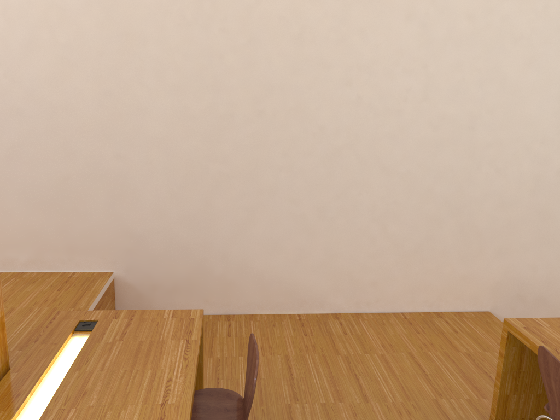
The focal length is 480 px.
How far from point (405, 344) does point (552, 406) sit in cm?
149

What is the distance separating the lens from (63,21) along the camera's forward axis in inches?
133

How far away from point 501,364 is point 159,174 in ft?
8.58

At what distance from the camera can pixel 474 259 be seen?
410cm

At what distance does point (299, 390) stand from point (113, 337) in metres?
1.23

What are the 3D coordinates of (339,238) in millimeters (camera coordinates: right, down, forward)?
(487, 229, 3940)

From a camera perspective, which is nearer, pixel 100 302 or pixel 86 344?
pixel 86 344

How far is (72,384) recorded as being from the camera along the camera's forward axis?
6.26 ft

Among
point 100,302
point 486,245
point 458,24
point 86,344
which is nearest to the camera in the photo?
point 86,344

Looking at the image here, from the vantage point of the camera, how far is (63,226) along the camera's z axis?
12.1 feet

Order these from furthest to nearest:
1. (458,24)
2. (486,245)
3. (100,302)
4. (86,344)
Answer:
(486,245)
(458,24)
(100,302)
(86,344)

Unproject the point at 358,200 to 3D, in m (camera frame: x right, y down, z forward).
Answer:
(0.63, -0.07, 3.89)

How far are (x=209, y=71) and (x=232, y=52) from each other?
0.21 metres

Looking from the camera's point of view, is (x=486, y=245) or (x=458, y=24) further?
(x=486, y=245)

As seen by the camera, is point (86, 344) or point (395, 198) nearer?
point (86, 344)

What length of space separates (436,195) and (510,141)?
725 mm

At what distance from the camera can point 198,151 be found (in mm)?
3674

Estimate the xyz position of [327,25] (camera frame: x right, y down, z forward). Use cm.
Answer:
(35, -135, 357)

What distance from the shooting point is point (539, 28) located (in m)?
3.73

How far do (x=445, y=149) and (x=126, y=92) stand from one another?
2.49m

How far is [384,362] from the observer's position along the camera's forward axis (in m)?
3.32

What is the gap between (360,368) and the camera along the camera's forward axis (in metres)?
3.23

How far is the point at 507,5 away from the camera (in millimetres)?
3666
